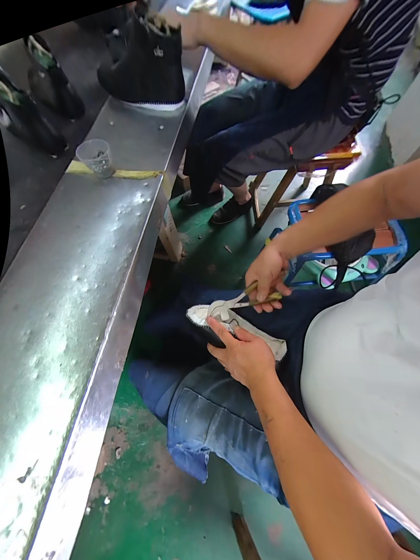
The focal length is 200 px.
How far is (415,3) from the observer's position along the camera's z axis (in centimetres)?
48.9

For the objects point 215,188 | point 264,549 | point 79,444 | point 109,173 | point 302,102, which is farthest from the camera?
point 215,188

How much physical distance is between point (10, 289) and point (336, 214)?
0.598 metres

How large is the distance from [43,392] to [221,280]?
3.009ft

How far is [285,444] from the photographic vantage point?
0.879 feet

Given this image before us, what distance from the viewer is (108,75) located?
482mm

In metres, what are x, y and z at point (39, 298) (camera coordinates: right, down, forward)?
(-0.291, 0.031, 0.341)

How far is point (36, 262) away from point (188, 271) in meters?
0.808

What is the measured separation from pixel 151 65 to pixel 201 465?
0.966 meters

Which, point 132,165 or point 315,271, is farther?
point 315,271

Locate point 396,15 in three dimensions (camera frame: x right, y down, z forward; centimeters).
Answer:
(46.5, -65.9, 49.8)

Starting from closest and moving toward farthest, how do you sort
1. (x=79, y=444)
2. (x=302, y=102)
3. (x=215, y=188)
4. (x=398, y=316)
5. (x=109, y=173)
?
(x=398, y=316)
(x=79, y=444)
(x=109, y=173)
(x=302, y=102)
(x=215, y=188)

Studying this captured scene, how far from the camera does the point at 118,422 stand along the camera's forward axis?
34.60 inches

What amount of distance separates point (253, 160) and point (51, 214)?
0.710 metres

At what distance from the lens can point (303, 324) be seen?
42.9cm

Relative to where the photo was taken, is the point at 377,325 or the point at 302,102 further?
the point at 302,102

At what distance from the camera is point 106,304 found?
0.336m

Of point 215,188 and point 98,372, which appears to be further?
point 215,188

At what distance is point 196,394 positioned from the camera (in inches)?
16.76

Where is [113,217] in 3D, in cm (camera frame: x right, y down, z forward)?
(-19.2, -12.5, 39.7)

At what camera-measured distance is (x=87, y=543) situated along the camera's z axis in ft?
2.423

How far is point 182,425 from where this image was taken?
1.413 ft

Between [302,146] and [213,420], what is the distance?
869mm
